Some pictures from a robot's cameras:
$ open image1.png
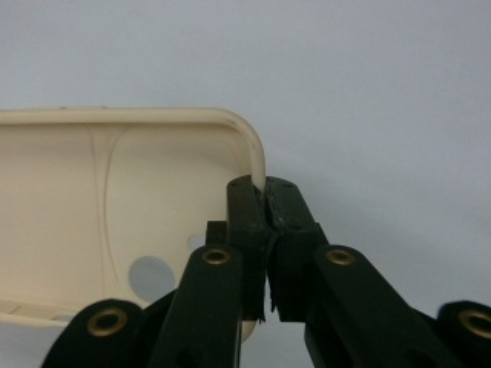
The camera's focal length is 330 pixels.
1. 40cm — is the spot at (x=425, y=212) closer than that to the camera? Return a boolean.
true
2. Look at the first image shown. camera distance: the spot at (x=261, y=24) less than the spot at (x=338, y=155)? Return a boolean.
false
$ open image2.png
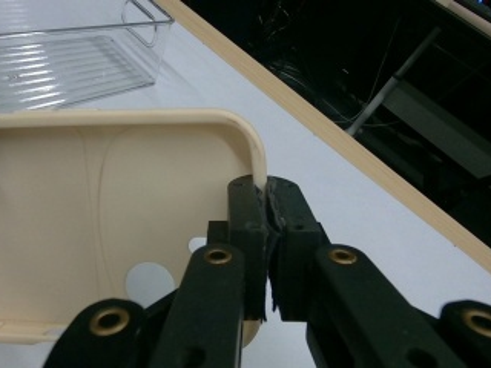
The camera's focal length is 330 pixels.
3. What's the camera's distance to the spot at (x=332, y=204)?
34.5cm
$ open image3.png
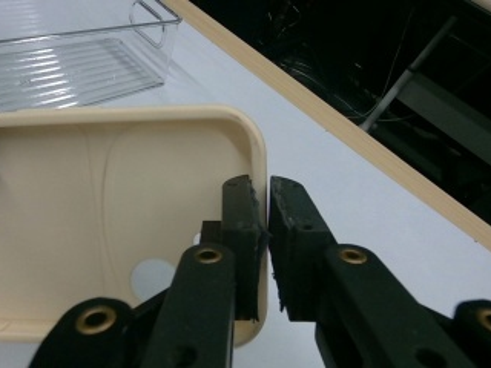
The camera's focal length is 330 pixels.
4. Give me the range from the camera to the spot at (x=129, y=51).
37.1cm
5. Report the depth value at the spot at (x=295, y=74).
186.4cm
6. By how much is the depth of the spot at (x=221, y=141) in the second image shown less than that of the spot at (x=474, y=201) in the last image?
68.9cm
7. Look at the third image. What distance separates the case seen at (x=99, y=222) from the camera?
10.8cm
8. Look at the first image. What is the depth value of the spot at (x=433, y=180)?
21.8cm
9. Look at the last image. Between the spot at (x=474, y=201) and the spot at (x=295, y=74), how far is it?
128.8cm
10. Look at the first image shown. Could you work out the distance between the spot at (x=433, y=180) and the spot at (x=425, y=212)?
2.3cm
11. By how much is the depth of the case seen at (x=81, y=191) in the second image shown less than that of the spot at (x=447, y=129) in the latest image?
141.3cm
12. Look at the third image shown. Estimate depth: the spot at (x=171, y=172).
10.5cm
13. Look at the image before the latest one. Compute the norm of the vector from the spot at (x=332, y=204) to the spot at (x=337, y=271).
28.9cm
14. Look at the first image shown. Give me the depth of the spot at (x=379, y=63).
25.0cm
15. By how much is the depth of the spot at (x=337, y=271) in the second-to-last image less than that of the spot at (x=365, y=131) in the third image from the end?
16.7cm
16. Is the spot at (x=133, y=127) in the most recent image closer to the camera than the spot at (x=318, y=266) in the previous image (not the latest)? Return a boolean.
false
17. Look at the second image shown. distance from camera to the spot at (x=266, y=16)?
177.7cm
